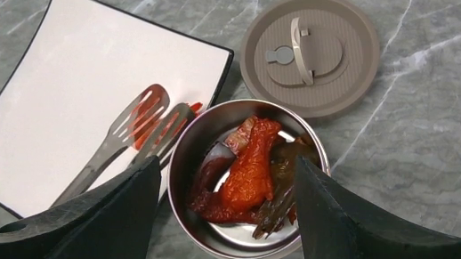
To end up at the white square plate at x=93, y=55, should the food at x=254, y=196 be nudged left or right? left
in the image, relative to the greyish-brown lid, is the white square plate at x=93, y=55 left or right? left
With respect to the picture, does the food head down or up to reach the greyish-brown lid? up
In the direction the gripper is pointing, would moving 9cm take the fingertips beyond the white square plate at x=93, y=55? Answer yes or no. no
